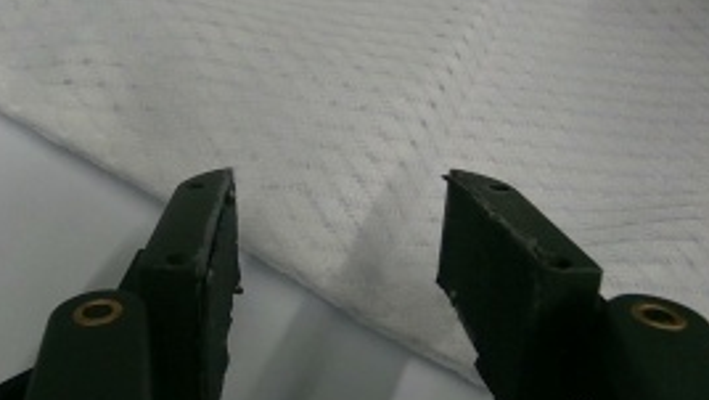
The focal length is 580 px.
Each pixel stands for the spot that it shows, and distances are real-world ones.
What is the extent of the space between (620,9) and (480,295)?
0.141m

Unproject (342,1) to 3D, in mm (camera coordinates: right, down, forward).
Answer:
(-4, -57, 164)

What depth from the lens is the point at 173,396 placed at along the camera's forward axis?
0.235ft

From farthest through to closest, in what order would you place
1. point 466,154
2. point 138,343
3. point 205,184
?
1. point 466,154
2. point 205,184
3. point 138,343

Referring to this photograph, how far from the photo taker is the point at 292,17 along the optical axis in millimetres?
157

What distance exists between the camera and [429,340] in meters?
0.119

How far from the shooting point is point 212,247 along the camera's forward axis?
0.255ft

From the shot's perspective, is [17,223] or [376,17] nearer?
[17,223]

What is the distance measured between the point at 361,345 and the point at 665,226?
84 mm

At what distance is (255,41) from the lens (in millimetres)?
150

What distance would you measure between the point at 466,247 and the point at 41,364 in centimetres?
6.1

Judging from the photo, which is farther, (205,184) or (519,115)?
(519,115)

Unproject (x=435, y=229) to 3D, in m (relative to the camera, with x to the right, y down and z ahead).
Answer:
(0.018, 0.006, 0.131)

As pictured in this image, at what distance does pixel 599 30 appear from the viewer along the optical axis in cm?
18.1

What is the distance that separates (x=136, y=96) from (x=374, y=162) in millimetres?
60

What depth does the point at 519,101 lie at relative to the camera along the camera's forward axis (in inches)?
6.24

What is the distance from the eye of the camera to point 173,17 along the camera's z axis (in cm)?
14.8

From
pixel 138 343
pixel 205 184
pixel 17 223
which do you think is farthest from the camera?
pixel 17 223

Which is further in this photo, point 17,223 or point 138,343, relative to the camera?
point 17,223

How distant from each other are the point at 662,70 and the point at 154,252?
0.537 feet

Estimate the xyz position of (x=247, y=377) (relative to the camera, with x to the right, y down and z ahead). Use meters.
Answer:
(-0.021, 0.034, 0.110)

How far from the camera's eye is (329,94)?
14.7cm

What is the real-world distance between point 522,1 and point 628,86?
0.040m
